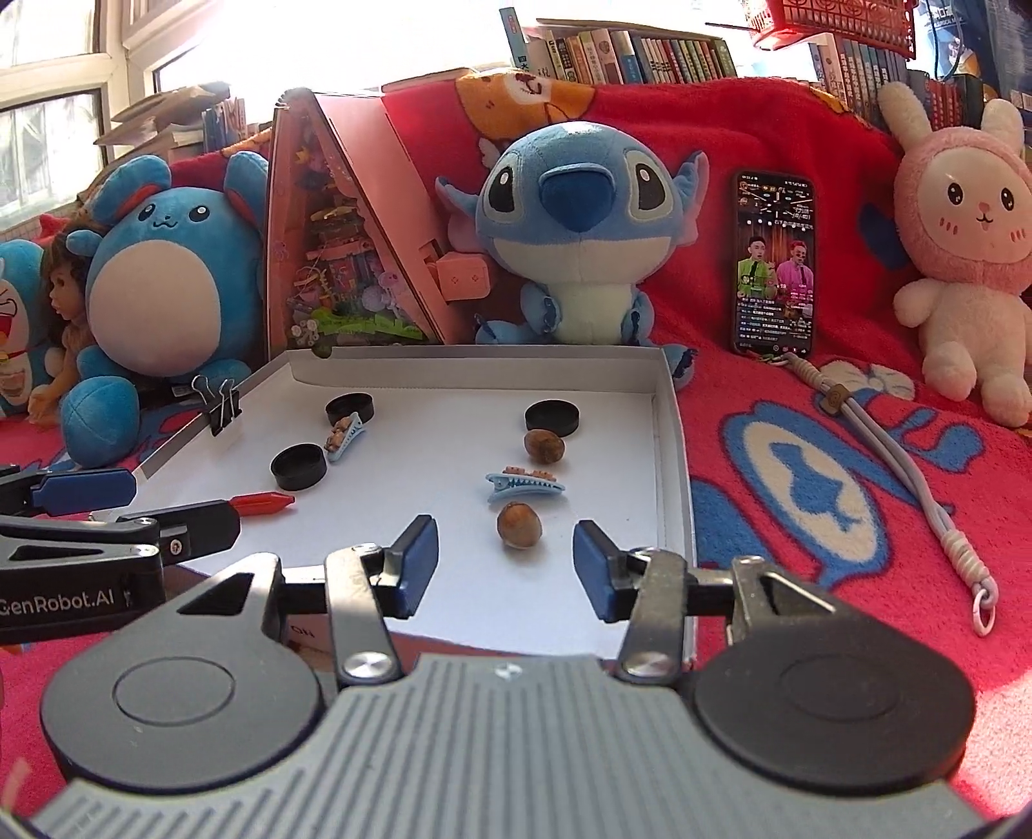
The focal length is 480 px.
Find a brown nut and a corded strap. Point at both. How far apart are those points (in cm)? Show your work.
Brown nut: pixel (518, 526), depth ≈ 20.8 cm
Corded strap: pixel (902, 465), depth ≈ 21.1 cm
Gap in the image plane ≈ 22.7 cm
Depth gap = 21.1 - 20.8 = 0.3 cm
Straight-line distance = √(gap in the image plane² + depth gap²) = √(22.7² + 0.3²) = 22.7 cm
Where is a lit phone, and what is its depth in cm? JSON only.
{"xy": [774, 265], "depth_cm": 35.3}
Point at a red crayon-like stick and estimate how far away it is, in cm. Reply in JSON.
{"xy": [261, 503], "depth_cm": 23.7}
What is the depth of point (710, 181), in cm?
35.5
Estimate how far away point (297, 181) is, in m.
0.311
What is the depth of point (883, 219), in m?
0.328
